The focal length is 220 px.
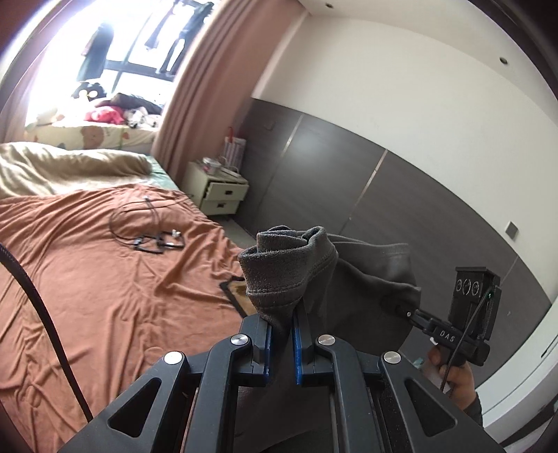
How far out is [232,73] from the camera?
4.383ft

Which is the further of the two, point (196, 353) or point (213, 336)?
point (213, 336)

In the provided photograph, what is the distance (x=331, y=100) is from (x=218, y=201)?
3.903ft

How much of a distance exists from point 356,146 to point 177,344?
4.698ft

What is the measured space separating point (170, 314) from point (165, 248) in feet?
0.948

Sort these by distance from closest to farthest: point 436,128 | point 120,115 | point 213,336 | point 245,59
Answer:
point 213,336 < point 436,128 < point 120,115 < point 245,59

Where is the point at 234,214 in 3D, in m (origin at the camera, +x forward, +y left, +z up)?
(1.967, 0.427, 0.256)

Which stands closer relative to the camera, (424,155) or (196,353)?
(196,353)

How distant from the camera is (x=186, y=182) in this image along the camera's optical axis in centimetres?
160.2

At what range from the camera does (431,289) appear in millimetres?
1077

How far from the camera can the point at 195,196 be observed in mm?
1548

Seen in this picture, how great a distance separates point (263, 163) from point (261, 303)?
1.762 metres

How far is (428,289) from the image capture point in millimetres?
1087

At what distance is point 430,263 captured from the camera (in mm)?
1074

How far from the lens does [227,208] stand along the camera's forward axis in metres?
1.801

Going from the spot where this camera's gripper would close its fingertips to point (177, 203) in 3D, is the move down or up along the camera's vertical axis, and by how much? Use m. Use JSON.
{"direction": "up", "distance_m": 0.206}

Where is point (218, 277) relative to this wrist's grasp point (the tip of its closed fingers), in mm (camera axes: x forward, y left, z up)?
(533, 195, -82)

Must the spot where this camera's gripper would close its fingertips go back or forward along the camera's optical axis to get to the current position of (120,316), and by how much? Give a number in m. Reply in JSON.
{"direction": "forward", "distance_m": 0.257}

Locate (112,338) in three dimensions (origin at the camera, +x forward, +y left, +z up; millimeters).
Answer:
(330, 370, -215)

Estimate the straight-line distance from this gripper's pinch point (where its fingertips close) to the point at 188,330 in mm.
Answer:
441

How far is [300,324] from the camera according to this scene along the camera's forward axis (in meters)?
0.088

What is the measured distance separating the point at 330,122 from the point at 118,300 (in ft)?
5.181

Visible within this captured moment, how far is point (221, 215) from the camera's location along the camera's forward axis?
77.30 inches

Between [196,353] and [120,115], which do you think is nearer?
[196,353]

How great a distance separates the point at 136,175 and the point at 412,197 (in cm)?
160.8

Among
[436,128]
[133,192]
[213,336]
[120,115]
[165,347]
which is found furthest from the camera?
[120,115]

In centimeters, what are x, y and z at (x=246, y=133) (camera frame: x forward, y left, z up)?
(179.3, 31.3, 100.3)
